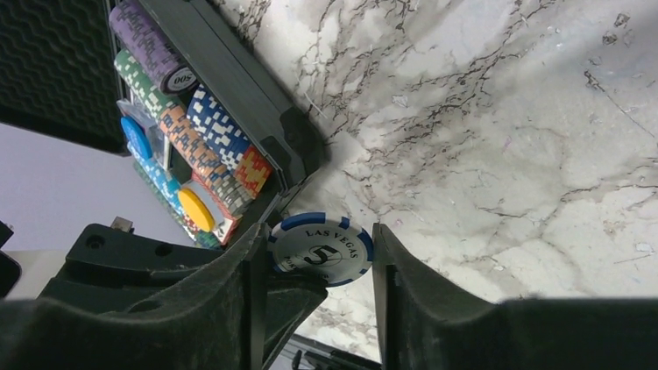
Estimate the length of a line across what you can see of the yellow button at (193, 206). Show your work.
True size: about 4.9 cm
Edges: (179, 190), (212, 228)
Size in pixels = sqrt((212 - 179)^2 + (228 - 190)^2) = 50 px
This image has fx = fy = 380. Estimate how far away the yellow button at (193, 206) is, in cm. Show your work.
Distance = focal length * true size / size in pixels = 380 * 4.9 / 50 = 37.2 cm
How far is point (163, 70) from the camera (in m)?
0.278
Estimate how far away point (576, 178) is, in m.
0.179
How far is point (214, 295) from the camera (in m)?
0.079
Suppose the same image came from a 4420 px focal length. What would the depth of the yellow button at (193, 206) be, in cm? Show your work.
Distance = focal length * true size / size in pixels = 4420 * 4.9 / 50 = 433.2 cm
